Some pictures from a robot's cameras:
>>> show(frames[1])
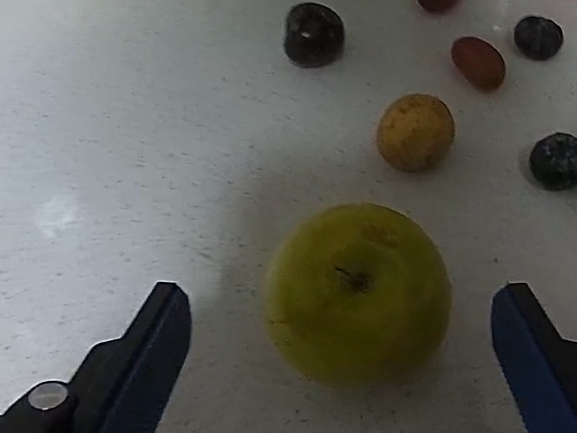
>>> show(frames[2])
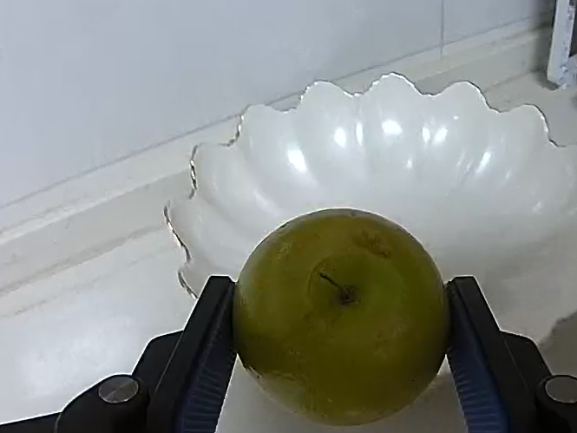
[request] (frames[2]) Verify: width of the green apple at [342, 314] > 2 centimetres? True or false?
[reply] true
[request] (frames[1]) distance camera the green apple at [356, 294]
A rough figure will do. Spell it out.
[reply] twelve centimetres
